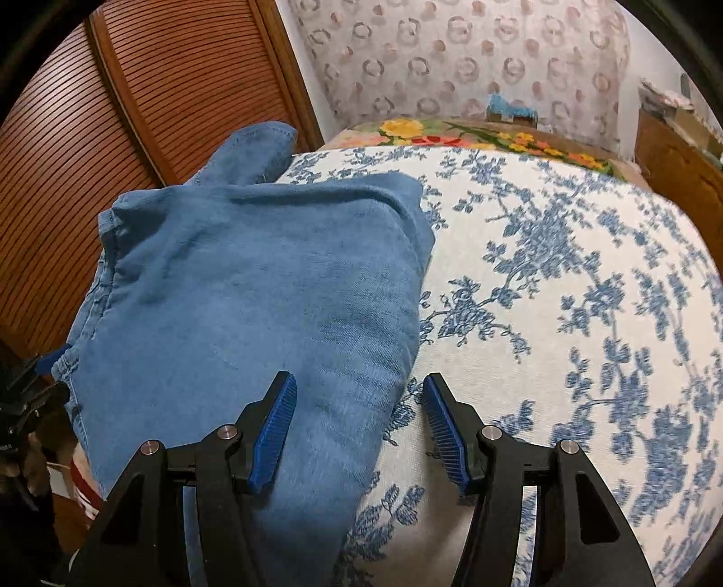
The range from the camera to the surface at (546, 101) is 42 in.
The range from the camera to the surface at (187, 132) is 25 in.
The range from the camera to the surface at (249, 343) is 6 in.
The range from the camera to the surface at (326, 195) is 7 in.
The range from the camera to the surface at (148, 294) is 7 in.
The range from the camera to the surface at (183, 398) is 5 in.
